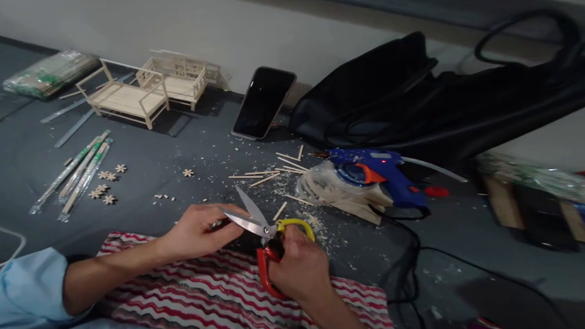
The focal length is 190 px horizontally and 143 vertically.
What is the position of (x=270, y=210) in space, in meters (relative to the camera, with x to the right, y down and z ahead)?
(-0.037, 0.109, 0.341)

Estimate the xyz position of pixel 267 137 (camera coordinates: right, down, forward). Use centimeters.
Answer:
(-5.8, -8.4, 45.5)

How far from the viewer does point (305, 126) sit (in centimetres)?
46.7

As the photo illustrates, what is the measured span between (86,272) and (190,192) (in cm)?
20.1

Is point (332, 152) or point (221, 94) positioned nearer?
point (332, 152)

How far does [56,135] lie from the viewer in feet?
0.792

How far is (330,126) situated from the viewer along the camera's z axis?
0.440 meters

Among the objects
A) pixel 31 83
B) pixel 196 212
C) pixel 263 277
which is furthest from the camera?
pixel 31 83

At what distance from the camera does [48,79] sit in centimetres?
27.7

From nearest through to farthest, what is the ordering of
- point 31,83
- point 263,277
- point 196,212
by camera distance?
point 196,212, point 263,277, point 31,83

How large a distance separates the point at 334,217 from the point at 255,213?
0.199m

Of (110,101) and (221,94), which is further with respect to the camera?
(221,94)

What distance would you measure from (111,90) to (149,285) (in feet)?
1.636

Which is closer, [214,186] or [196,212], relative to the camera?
[196,212]

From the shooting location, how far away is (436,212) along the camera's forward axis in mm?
509

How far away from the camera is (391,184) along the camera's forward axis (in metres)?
0.298

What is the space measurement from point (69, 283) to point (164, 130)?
0.375 m

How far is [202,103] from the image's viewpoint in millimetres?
445

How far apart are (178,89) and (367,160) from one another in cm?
41.8

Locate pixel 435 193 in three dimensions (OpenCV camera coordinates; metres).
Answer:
(0.273, 0.086, 0.530)

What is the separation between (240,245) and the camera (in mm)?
279

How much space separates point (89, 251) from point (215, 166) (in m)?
0.281

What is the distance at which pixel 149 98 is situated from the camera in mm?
334
